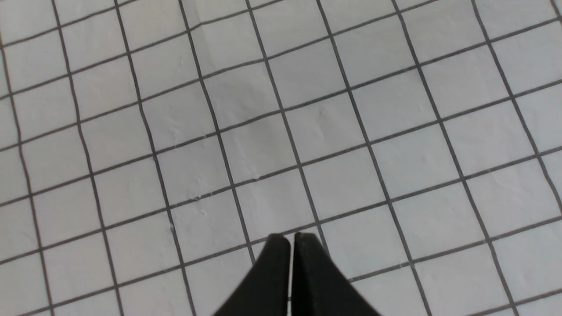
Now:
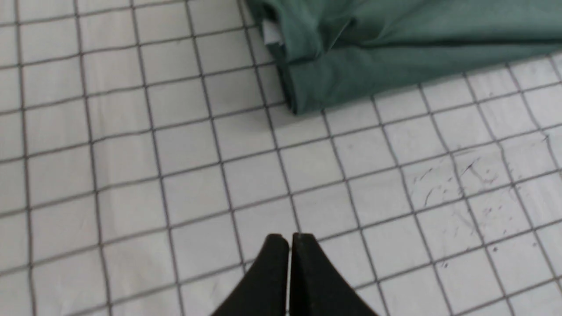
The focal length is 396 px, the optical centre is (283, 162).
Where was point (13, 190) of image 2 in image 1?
[109, 38]
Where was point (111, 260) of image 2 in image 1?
[210, 98]
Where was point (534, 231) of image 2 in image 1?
out of view
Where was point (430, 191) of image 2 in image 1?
out of view
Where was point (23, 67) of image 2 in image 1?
out of view
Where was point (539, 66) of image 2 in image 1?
out of view
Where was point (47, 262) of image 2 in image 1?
[151, 104]
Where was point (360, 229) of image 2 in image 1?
[488, 45]
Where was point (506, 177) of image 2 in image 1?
out of view
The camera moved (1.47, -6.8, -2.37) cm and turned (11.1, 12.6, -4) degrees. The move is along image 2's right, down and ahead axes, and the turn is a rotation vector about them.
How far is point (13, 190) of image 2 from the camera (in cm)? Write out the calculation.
Same point in image 1: (109, 38)
Lens distortion: small
With the camera's turn undone = (109, 38) rotated by (-11.1, -12.6, 4) degrees = (11, 92)
Disparity in y = 92 - 190 = -98 px
Pixels from centre = 92 - 162 = -70 px
Depth = (focal length * move down - pixels from centre * move ahead) / disparity = (396 * (-6.8) - (-70) * (-2.37)) / (-98) = (-2692.8 - 165.9) / (-98) = -2858.7 / (-98) = 29.2 cm
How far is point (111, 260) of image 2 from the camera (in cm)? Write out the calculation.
Same point in image 1: (210, 98)
Lens distortion: small
With the camera's turn undone = (210, 98) rotated by (-11.1, -12.6, 4) degrees = (118, 166)
Disparity in y = 166 - 260 = -94 px
Pixels from centre = 166 - 162 = 4 px
Depth = (focal length * move down - pixels from centre * move ahead) / disparity = (396 * (-6.8) - 4 * (-2.37)) / (-94) = (-2692.8 - (-9.48)) / (-94) = -2683.32 / (-94) = 28.5 cm
